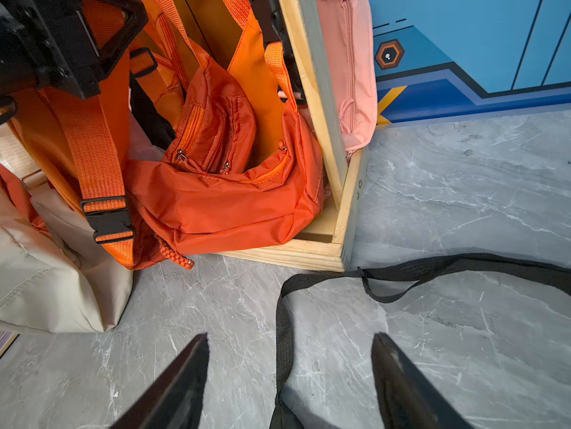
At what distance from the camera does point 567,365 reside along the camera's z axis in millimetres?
206

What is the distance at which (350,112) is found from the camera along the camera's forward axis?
36.7 cm

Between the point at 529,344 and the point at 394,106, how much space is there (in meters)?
0.40

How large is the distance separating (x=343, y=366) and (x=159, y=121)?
14.30 inches

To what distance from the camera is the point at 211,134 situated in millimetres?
325

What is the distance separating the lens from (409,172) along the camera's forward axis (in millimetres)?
382

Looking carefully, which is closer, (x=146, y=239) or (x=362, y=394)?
(x=362, y=394)

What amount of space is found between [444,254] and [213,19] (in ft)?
1.72

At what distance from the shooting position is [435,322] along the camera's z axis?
10.12 inches

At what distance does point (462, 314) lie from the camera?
0.830 ft

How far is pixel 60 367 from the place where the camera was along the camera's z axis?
0.40 metres

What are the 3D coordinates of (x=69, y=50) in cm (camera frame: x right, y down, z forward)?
(-14.4, -10.2, 16.1)

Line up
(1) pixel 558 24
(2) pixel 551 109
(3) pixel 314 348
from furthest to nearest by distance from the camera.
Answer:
(2) pixel 551 109
(1) pixel 558 24
(3) pixel 314 348

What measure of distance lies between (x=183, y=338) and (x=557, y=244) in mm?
476

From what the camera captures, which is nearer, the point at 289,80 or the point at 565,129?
the point at 289,80

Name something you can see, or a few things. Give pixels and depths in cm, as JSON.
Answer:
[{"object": "pink bag", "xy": [351, 74], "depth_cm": 34.1}, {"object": "orange bag", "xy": [222, 200], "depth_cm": 33.0}]

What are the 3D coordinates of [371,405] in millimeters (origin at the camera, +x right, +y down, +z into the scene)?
(85, 174, 237)

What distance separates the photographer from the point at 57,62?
0.17 m
